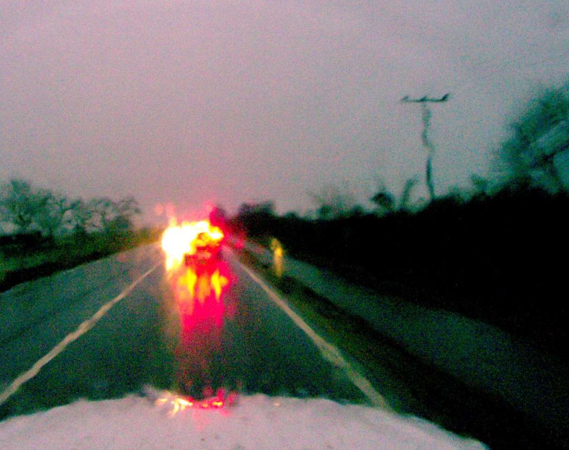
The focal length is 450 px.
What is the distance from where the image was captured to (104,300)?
845 cm

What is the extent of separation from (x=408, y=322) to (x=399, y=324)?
0.25m

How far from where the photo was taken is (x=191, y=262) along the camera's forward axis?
2002 centimetres

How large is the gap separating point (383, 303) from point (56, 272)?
12.8 meters

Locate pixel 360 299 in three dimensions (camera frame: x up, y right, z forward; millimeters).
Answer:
(-1589, 1521, 10189)

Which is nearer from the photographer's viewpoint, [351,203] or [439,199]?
[351,203]

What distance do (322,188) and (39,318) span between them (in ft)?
58.8

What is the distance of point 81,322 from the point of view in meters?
6.56

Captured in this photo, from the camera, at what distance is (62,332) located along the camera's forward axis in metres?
5.89

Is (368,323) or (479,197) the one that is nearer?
(368,323)

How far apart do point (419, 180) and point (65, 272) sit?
13553mm

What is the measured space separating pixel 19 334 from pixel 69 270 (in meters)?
11.2

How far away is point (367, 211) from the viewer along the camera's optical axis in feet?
67.0

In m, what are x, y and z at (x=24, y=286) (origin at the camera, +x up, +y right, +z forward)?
(-1.80, -7.63, 12.07)

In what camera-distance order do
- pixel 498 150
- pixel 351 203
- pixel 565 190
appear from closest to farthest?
pixel 565 190 → pixel 351 203 → pixel 498 150

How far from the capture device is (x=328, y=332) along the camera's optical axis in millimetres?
6838

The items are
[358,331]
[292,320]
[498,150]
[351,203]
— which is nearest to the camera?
[358,331]

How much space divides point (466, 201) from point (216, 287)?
3120 cm

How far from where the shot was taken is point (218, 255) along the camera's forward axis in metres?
20.3

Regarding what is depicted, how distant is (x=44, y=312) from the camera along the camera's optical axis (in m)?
7.68

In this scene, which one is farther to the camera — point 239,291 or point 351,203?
point 351,203

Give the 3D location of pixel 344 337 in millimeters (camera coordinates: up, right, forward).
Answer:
(-1553, 770, 6590)

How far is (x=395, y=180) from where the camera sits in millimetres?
18652
